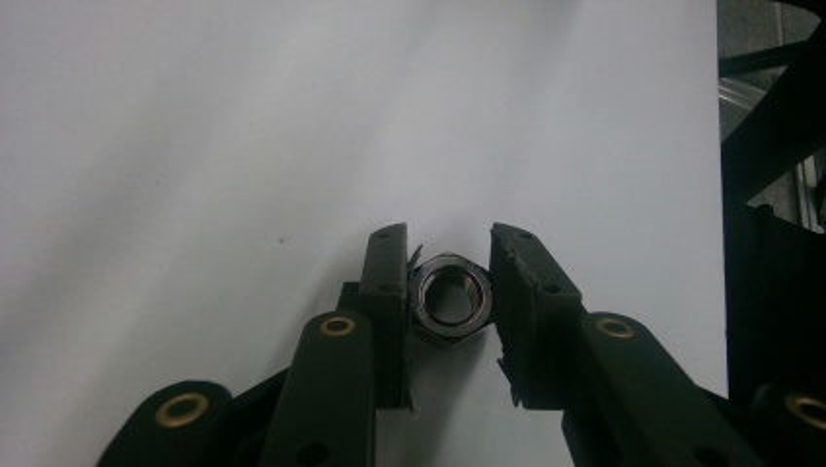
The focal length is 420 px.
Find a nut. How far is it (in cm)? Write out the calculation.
Pixel: (449, 279)
Endpoints: (447, 253), (456, 342)
Apparent size = sqrt((456 - 447)^2 + (342 - 253)^2) = 89 px
Actual size ≈ 1.9 cm
Distance from the camera = focal length * actual size / apparent size = 420 * 1.9 / 89 = 9.0 cm
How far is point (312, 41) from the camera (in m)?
0.143
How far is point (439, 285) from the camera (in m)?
0.095
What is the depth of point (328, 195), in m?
0.122
